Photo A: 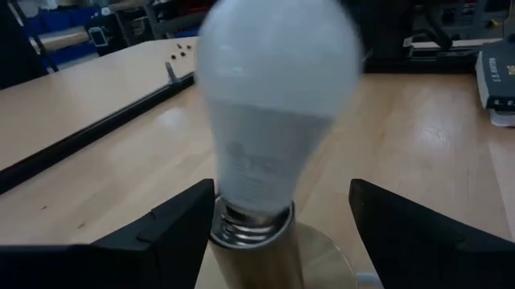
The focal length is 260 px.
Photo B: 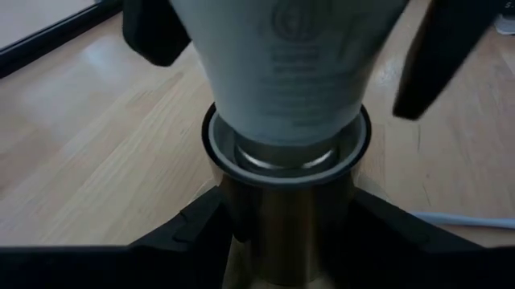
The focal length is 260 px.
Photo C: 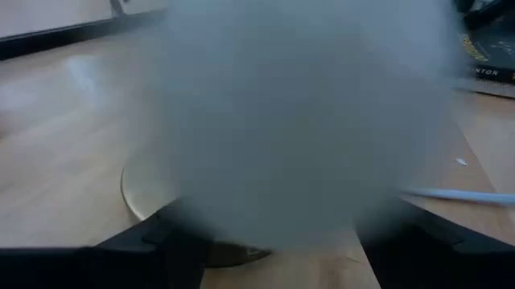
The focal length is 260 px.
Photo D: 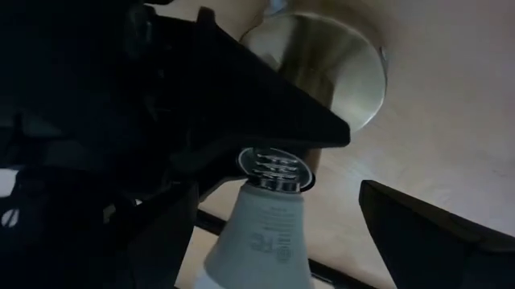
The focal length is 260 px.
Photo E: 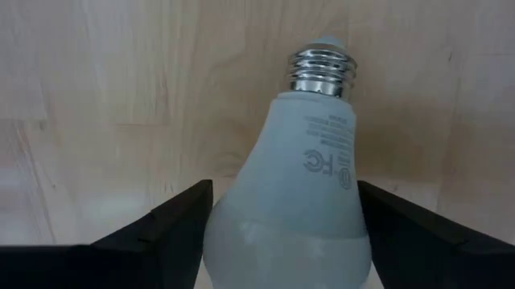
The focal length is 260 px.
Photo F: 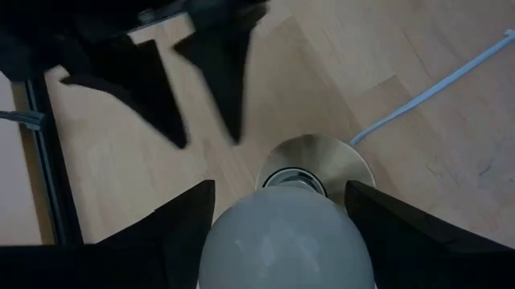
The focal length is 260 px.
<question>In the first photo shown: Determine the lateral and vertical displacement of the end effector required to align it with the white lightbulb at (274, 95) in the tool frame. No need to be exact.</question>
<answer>left by 1 cm, up by 4 cm</answer>
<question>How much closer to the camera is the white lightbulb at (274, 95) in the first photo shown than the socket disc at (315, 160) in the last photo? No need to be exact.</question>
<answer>15 cm</answer>
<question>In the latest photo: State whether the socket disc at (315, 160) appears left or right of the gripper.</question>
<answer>right</answer>
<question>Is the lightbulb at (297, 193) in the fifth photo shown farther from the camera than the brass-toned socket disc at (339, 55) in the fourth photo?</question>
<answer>nope</answer>
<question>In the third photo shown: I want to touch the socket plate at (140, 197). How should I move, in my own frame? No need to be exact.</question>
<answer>left by 7 cm, down by 1 cm, forward by 2 cm</answer>
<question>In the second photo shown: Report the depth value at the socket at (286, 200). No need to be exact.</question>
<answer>6 cm</answer>
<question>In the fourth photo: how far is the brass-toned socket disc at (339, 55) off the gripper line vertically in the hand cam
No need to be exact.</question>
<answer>up by 5 cm</answer>
